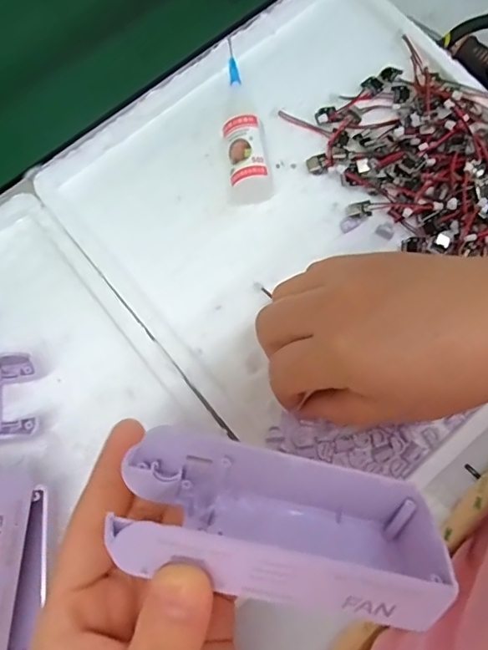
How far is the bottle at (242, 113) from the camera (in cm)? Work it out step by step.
Endpoints: (229, 38), (254, 204)
Real size ≈ 10.0 cm
Size in pixels = √((254 − 229)² + (204 − 38)²) = 168 px
Focal length ≈ 510 px
Depth = focal length × real size ÷ size in pixels = 510 × 10.0 ÷ 168 = 30.4 cm
